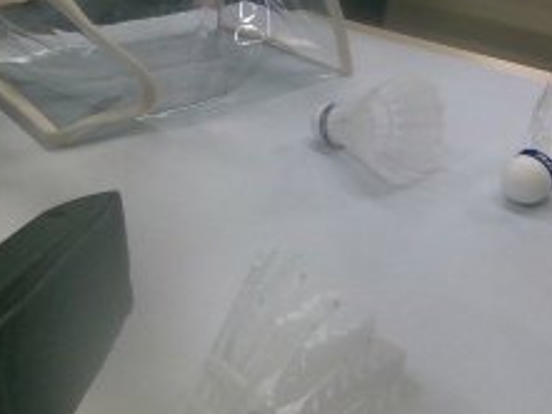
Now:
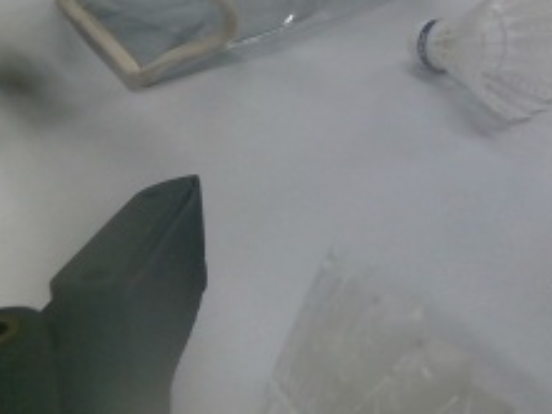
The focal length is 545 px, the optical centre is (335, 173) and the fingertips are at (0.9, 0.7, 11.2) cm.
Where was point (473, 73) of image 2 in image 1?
[366, 147]
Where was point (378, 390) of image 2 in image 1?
[304, 343]
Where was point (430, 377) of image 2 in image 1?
[345, 330]
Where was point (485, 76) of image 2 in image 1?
[376, 151]
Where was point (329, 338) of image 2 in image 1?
[262, 312]
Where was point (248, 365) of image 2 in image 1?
[178, 366]
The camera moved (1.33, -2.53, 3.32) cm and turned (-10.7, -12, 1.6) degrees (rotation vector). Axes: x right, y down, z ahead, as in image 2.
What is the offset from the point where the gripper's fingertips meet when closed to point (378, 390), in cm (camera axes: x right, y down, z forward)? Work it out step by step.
In image 1: (304, 343)
Lens distortion: small
With the camera's turn undone = (304, 343) rotated by (10.7, 12, -1.6) degrees = (421, 236)
Parallax in y = 236 - 390 = -154 px
Pixels from centre = 236 - 173 = 63 px
Depth = (focal length * move down - pixels from centre * move ahead) / parallax = (545 * (-2.53) - 63 * 3.32) / (-154) = (-1378.85 - 209.16) / (-154) = -1588.01 / (-154) = 10.3 cm
Right of the camera = (x - centre x) * depth / focal length = (378 - 335) * 10.3 / 545 = 0.8 cm
Down from the camera = (y - centre y) * depth / focal length = (390 - 173) * 10.3 / 545 = 4.1 cm
Offset = (right, down, depth) - fingertips = (0.8, 4.1, 10.3) - (0.9, 0.7, 11.2) = (-0.1, 3.4, -0.9) cm
Would the fingertips close on that exact spot? no
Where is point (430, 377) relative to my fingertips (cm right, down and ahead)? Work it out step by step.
In image 1: (345, 330)
Lens distortion: small
With the camera's turn undone = (345, 330) rotated by (10.7, 12, -1.6) degrees = (462, 225)
Parallax in y = 225 - 377 = -152 px
Pixels from centre = 225 - 173 = 52 px
Depth = (focal length * move down - pixels from centre * move ahead) / parallax = (545 * (-2.53) - 52 * 3.32) / (-152) = (-1378.85 - 172.64) / (-152) = -1551.49 / (-152) = 10.2 cm
Right of the camera = (x - centre x) * depth / focal length = (430 - 335) * 10.2 / 545 = 1.8 cm
Down from the camera = (y - centre y) * depth / focal length = (377 - 173) * 10.2 / 545 = 3.8 cm
Offset = (right, down, depth) - fingertips = (1.8, 3.8, 10.2) - (0.9, 0.7, 11.2) = (0.9, 3.1, -1.0) cm
Would the fingertips close on that exact spot? no
